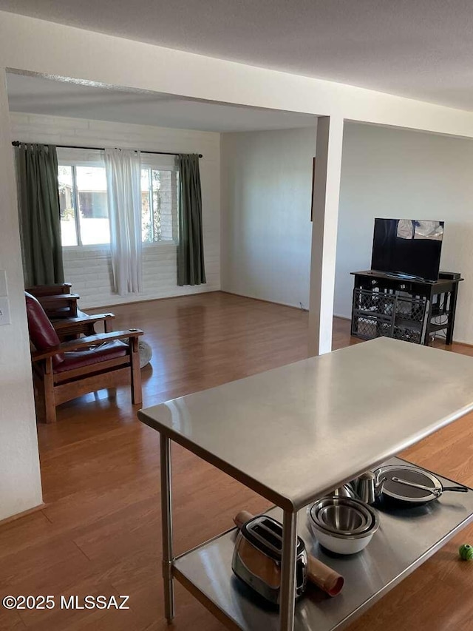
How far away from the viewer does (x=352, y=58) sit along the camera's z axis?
2615 mm

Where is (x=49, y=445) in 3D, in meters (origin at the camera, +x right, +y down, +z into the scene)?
(-1.13, 0.79, 3.07)

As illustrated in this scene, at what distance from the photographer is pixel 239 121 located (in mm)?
5914

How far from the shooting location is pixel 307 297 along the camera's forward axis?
6.72 m

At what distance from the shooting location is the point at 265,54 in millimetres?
2574

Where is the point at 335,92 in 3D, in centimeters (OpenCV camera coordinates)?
(65, -147, 332)

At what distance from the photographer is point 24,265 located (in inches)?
233

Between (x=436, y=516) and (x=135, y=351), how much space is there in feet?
7.63

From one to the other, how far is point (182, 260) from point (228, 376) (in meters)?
3.45

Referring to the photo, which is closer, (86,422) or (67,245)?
(86,422)

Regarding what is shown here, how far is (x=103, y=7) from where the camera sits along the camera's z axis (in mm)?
1900

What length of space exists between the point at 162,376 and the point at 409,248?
2771 millimetres

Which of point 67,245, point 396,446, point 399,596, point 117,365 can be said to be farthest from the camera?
point 67,245

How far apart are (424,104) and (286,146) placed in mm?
2800

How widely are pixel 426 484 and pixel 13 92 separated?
4.29 meters

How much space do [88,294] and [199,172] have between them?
2.35 metres

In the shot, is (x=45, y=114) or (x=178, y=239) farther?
(x=178, y=239)

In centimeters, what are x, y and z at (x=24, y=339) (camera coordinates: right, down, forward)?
(-96, 11, 228)

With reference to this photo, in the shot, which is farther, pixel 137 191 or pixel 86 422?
pixel 137 191

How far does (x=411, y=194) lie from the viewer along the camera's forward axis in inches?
210

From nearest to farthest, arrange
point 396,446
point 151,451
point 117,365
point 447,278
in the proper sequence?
point 396,446, point 151,451, point 117,365, point 447,278

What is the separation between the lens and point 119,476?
2.74m

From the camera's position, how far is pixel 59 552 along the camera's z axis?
7.09 feet
